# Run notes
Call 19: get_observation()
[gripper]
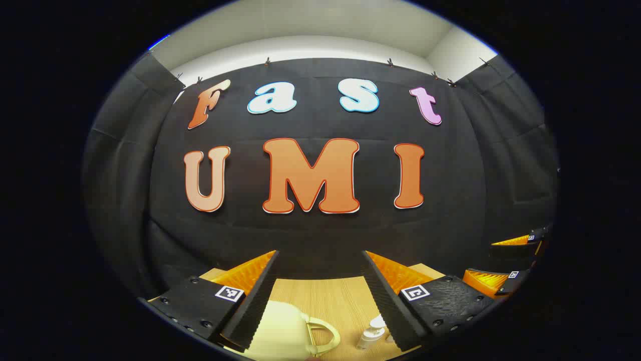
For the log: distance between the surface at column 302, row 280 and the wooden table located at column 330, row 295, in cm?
18 cm
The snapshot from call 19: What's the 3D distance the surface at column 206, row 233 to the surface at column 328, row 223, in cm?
58 cm
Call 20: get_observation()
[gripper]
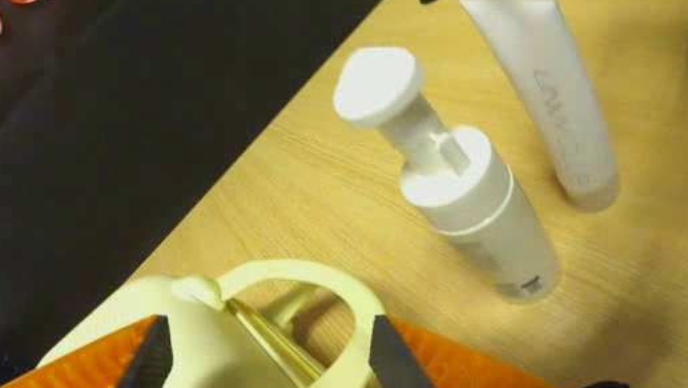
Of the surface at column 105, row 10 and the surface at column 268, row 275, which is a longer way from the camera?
The surface at column 268, row 275
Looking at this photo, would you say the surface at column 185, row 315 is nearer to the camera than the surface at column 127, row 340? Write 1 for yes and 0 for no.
0
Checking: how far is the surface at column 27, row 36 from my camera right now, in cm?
18 cm
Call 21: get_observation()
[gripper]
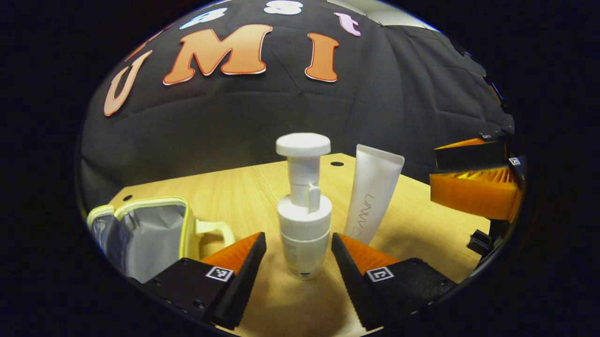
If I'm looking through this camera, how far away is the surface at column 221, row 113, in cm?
20 cm
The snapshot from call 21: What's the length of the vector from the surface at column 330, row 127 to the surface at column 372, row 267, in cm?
30 cm
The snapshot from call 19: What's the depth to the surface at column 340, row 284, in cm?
54 cm
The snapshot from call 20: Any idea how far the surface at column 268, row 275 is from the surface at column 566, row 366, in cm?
21 cm
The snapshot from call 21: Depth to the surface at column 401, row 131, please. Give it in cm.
43 cm
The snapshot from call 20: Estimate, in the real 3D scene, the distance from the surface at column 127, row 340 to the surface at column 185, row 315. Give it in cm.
12 cm
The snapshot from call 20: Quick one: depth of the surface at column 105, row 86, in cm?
24 cm
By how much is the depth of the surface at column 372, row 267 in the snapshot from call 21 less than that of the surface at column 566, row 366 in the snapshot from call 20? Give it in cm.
15 cm
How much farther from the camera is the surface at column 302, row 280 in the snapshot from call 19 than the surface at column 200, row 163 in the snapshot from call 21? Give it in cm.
37 cm
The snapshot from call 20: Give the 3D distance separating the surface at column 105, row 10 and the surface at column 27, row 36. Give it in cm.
5 cm
